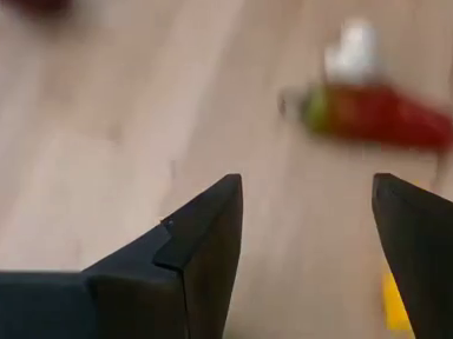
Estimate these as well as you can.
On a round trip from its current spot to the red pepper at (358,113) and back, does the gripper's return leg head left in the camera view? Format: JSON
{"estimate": "yes"}
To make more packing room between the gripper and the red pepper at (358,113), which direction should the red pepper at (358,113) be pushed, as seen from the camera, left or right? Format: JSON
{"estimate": "right"}
